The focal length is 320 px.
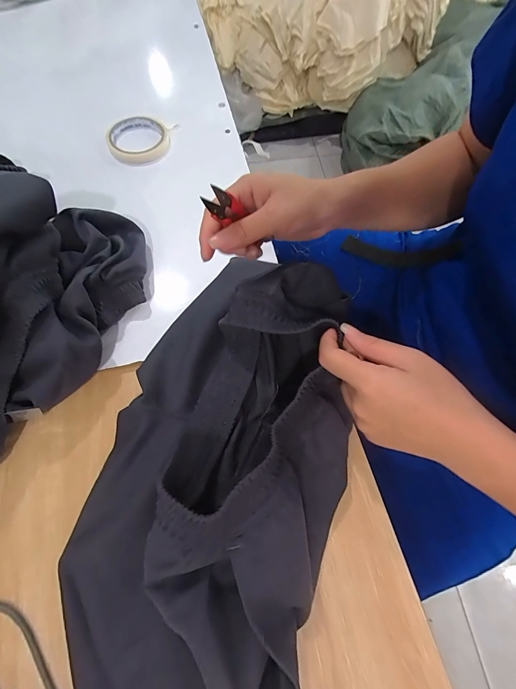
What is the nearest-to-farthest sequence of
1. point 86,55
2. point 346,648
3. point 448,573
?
point 346,648, point 448,573, point 86,55

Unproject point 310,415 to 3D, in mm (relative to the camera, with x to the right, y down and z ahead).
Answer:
(47, 63, 300)

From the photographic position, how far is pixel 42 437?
32.9 centimetres

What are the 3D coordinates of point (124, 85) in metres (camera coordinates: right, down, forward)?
(-0.447, -0.866, 1.021)

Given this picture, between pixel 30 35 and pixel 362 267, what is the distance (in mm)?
917

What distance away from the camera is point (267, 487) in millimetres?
249

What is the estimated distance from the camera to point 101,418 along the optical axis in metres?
0.34

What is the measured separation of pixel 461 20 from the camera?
1.40m

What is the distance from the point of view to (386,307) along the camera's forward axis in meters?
0.42

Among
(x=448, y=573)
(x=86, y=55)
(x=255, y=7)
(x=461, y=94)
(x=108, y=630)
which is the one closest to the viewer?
(x=108, y=630)

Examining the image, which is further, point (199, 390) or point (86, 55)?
point (86, 55)

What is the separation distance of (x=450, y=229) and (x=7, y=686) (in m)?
0.61

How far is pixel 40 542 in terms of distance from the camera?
0.30 meters

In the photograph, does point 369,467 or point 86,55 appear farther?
point 86,55

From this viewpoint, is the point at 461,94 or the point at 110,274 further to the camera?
the point at 461,94

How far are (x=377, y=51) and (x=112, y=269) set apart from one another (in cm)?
153.7

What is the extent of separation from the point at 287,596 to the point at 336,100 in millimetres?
1739

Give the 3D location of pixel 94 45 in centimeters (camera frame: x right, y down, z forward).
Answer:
(-43.4, -79.8, 80.6)

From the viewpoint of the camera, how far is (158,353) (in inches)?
13.04

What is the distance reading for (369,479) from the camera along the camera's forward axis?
0.33 m

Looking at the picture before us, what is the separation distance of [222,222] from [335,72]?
4.833 feet

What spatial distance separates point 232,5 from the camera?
1378mm

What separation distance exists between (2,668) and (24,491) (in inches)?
5.06
